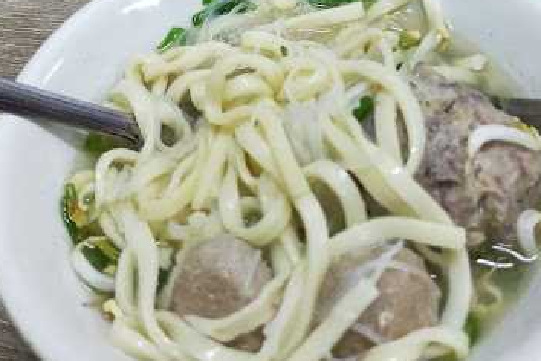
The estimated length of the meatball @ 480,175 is six centimetres.
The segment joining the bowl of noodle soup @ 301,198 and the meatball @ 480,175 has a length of five centimetres.
